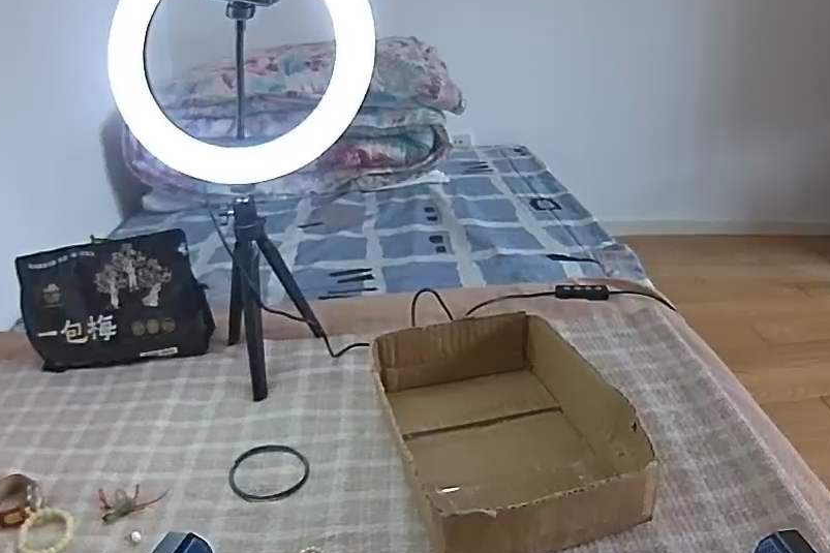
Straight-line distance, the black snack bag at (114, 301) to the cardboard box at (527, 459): fifty centimetres.
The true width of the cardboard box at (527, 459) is nineteen centimetres.
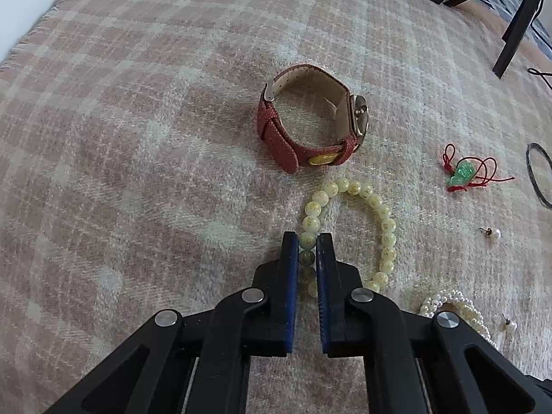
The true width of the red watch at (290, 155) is five centimetres.
